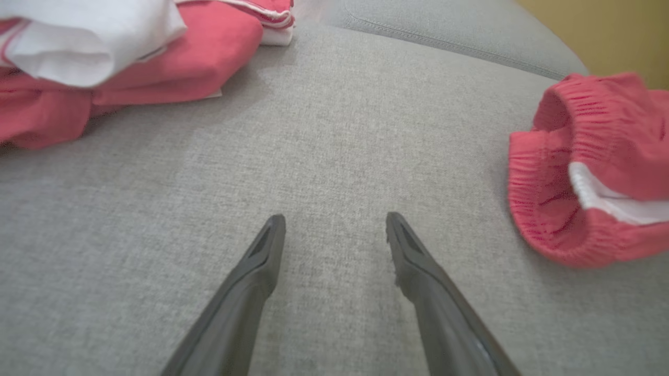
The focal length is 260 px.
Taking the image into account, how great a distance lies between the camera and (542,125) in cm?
15.6

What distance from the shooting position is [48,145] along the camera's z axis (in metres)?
0.117

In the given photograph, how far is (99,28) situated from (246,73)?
94mm

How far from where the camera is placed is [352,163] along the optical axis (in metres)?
0.136

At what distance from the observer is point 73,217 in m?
0.099

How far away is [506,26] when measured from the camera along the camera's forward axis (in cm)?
47.5

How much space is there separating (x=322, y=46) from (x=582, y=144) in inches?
7.81

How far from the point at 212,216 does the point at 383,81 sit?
0.158 m

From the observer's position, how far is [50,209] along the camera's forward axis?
10.0 cm

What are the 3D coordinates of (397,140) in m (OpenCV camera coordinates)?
(0.038, -0.035, 0.153)

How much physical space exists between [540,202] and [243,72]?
0.641 ft

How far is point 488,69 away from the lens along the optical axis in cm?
26.2

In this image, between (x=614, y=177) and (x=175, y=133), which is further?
(x=175, y=133)

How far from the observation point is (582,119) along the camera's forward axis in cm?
10.8

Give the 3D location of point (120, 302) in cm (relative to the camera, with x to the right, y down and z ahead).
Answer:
(-7.4, 3.6, 8.6)

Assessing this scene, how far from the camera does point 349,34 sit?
260 mm

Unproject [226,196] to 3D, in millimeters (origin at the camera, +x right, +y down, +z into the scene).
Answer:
(-48, -1, 114)

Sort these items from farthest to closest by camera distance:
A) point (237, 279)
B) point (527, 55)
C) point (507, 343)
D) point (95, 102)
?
point (527, 55) → point (95, 102) → point (507, 343) → point (237, 279)

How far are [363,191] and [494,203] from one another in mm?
71

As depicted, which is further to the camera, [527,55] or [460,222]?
[527,55]

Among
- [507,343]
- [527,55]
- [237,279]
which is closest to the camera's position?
[237,279]

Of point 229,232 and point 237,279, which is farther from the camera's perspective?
point 229,232
